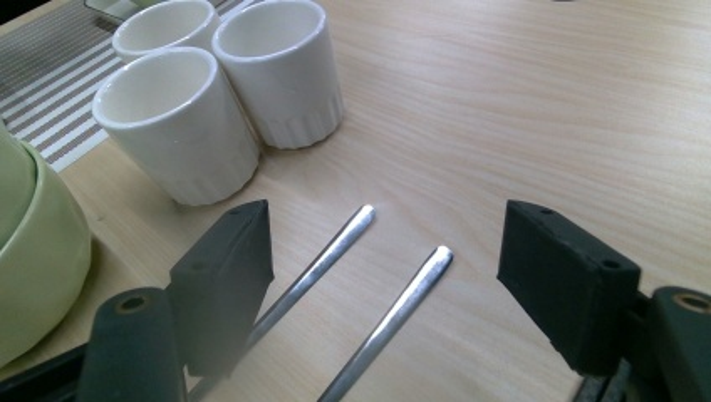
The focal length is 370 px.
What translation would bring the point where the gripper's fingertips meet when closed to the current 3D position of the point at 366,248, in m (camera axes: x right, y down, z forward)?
(-0.003, 0.018, 0.072)

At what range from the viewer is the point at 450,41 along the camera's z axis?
0.279 m

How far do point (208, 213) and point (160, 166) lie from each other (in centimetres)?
4.1

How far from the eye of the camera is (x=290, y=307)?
172mm

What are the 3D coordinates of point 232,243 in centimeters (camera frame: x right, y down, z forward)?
(-2.5, 0.9, 7.5)

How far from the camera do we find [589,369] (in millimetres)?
73

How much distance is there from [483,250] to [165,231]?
0.175m

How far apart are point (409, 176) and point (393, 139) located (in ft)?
0.104

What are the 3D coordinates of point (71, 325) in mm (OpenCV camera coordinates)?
(-144, 64, 183)

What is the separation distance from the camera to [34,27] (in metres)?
0.417

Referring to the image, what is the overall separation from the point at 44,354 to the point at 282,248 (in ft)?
0.409

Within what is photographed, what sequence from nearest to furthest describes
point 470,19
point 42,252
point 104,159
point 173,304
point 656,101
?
point 173,304 < point 42,252 < point 656,101 < point 104,159 < point 470,19

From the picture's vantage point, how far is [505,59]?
0.257 m

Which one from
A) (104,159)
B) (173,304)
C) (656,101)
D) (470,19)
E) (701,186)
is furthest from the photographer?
(470,19)

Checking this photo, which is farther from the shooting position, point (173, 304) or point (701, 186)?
point (701, 186)

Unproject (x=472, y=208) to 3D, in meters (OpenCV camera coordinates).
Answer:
(0.061, 0.004, 0.189)

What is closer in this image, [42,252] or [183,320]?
[183,320]

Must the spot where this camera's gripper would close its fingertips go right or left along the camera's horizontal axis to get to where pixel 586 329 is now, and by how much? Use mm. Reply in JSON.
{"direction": "right", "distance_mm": 36}

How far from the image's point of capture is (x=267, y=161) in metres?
0.231

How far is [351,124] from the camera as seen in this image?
0.787 feet

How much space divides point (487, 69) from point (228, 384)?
24.4 cm

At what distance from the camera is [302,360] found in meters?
0.157

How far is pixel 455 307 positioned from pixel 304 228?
0.086m

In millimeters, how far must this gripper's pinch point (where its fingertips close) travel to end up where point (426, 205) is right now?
87

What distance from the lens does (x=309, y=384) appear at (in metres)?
0.151

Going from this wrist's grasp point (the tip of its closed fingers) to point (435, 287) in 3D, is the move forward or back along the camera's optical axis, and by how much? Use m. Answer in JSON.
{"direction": "forward", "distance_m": 0.055}

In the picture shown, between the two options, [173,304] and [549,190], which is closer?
[173,304]
